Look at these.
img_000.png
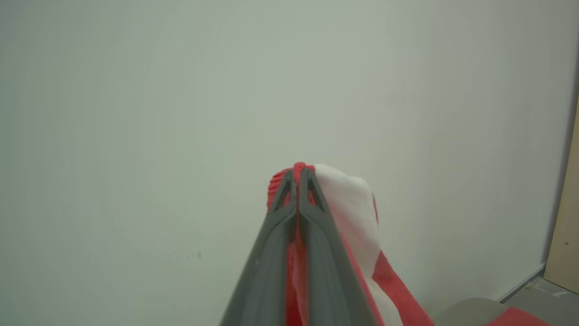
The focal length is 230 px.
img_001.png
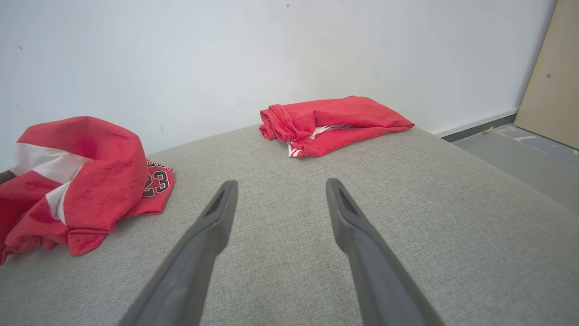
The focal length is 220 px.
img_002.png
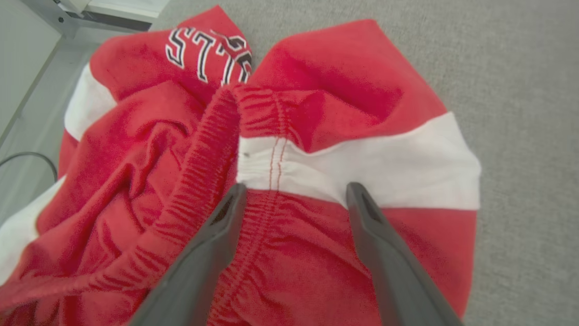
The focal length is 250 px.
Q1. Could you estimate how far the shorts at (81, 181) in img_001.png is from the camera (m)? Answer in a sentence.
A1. The depth of the shorts at (81, 181) in img_001.png is 0.218 meters.

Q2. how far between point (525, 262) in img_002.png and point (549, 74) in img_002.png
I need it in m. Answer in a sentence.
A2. The distance from point (525, 262) in img_002.png to point (549, 74) in img_002.png is 0.109 meters.

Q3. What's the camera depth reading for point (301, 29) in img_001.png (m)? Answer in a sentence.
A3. Point (301, 29) in img_001.png sits 0.540 meters from the camera.

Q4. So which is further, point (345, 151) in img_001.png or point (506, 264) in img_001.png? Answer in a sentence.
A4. Of point (345, 151) in img_001.png and point (506, 264) in img_001.png, the more distant from the viewpoint is point (345, 151) in img_001.png.

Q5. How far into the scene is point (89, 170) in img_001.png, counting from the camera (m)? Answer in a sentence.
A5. Seen from the camera, point (89, 170) in img_001.png lies at a depth of 0.223 meters.

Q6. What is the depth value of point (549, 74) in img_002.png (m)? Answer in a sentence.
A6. Point (549, 74) in img_002.png is at a depth of 0.138 meters.

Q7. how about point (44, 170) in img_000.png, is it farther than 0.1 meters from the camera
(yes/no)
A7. yes

